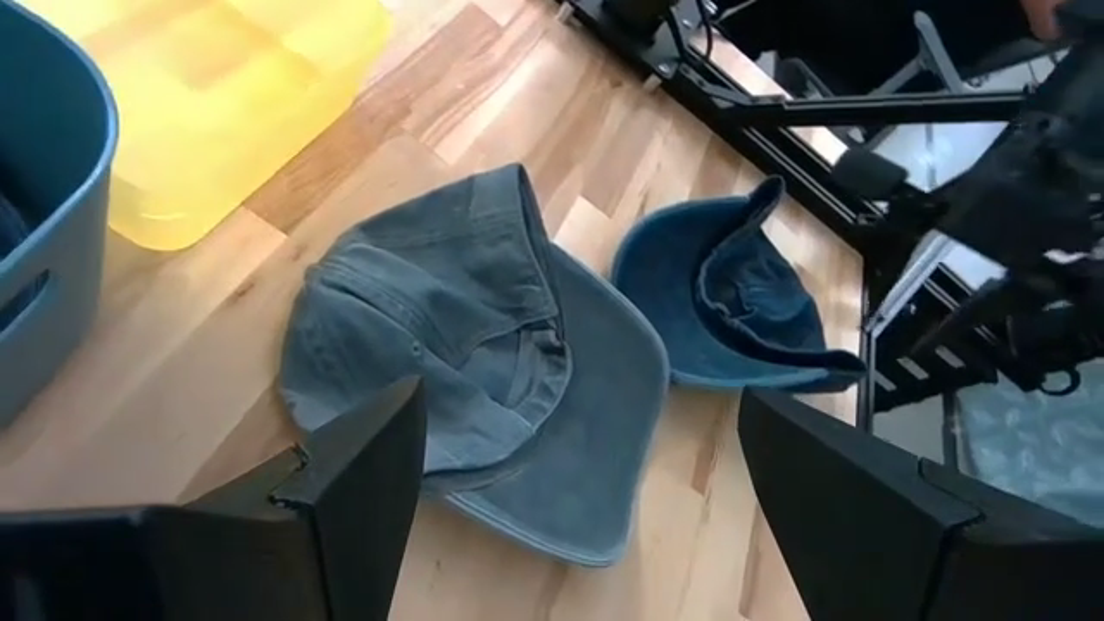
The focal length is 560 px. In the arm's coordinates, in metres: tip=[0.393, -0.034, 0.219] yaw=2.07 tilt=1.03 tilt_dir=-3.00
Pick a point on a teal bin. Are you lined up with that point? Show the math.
Teal bin: pixel (59, 118)
Where the gripper would land if it went straight down: (353, 571)
Error right in the image: about -0.150 m
Error up in the image: about 0.123 m
Image right, in the arm's axes = (cos(yaw), sin(yaw)) = (cos(2.07), sin(2.07)) = (-0.479, 0.878)
Image up, in the arm's axes = (-sin(yaw), cos(yaw)) = (-0.878, -0.479)
Move = error right * image right + error up * image up = -0.150 * (-0.479, 0.878) + 0.123 * (-0.878, -0.479) = (-0.036, -0.191) m
Goal = tip + move = (0.393, -0.034) + (-0.036, -0.191) = (0.357, -0.225) m
Length of the move = sqrt((-0.036)^2 + (-0.191)^2) = 0.194 m
Lined up (within 0.02 m)? 0.194 >= 0.02, so no
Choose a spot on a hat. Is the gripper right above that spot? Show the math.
Hat: pixel (445, 299)
Where the gripper would land if it went straight down: (353, 571)
Error right in the image: about 0.017 m
Error up in the image: about 0.141 m
Image right, in the arm's axes = (cos(yaw), sin(yaw)) = (cos(2.07), sin(2.07)) = (-0.479, 0.878)
Image up, in the arm's axes = (-sin(yaw), cos(yaw)) = (-0.878, -0.479)
Move = error right * image right + error up * image up = 0.017 * (-0.479, 0.878) + 0.141 * (-0.878, -0.479) = (-0.132, -0.053) m
Goal = tip + move = (0.393, -0.034) + (-0.132, -0.053) = (0.261, -0.087) m
Length of the move = sqrt((-0.132)^2 + (-0.053)^2) = 0.142 m
Lined up (within 0.02 m)? 0.142 >= 0.02, so no
